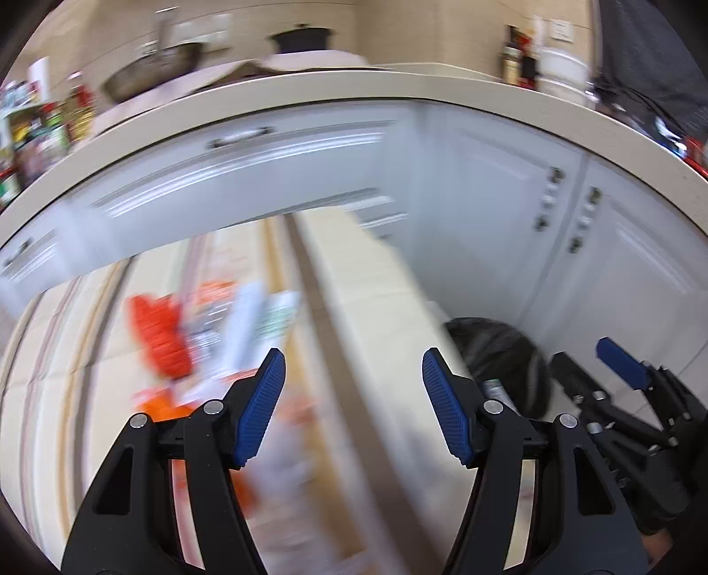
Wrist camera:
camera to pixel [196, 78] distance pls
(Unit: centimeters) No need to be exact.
36

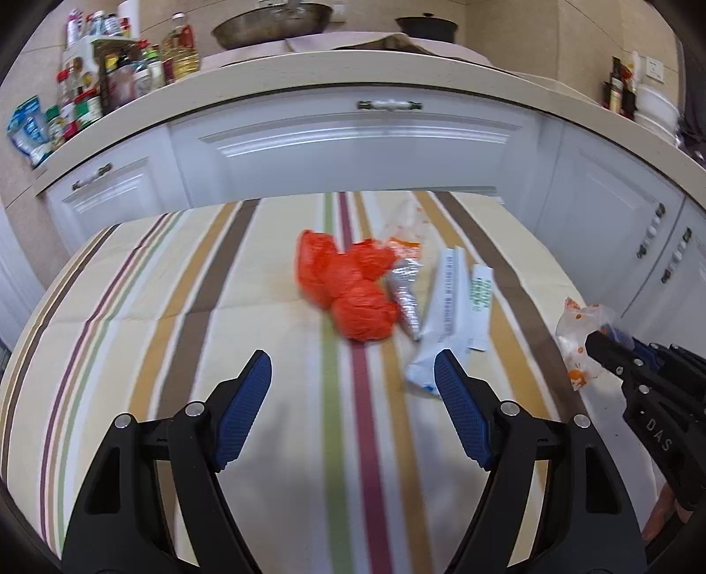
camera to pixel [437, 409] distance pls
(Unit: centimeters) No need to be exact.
16

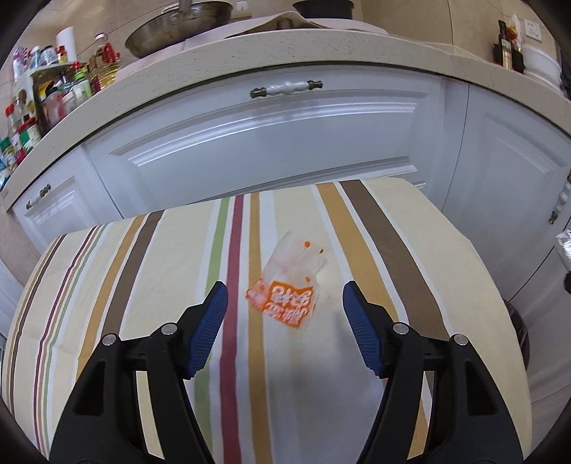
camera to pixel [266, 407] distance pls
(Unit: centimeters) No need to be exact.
11

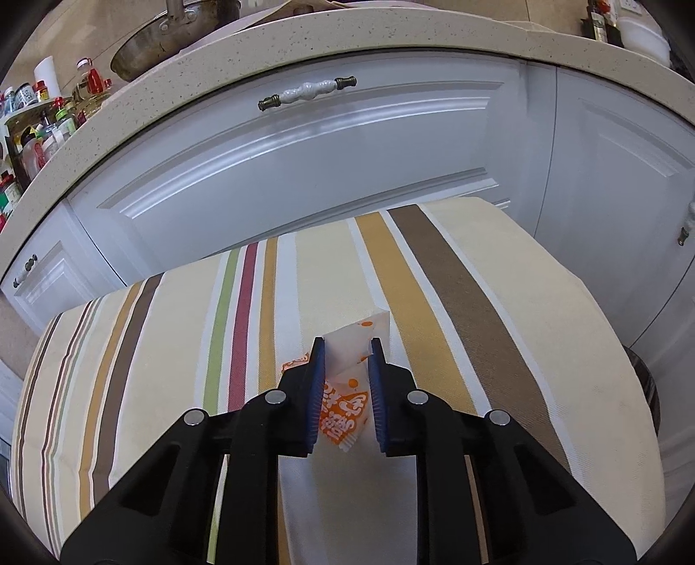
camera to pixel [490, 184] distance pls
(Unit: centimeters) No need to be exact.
46

